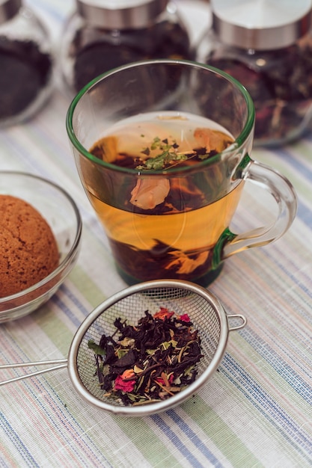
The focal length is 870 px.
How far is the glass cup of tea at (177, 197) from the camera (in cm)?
43.1
